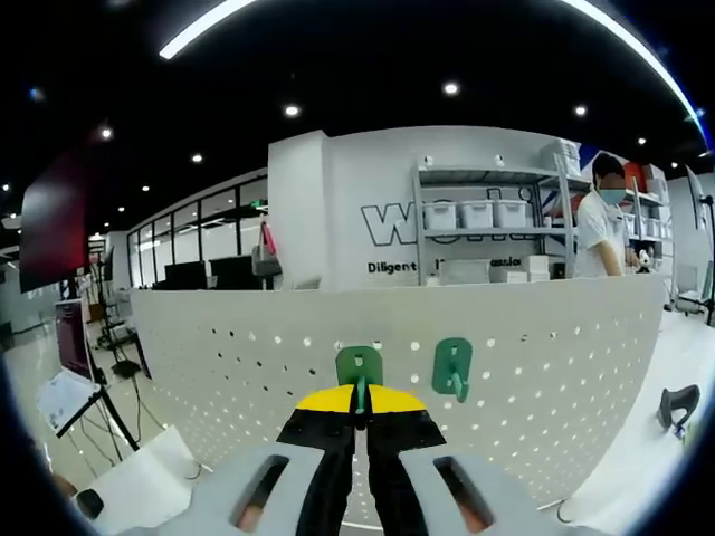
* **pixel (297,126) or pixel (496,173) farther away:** pixel (297,126)
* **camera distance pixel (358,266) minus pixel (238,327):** 2.5 meters
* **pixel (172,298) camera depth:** 0.2 meters
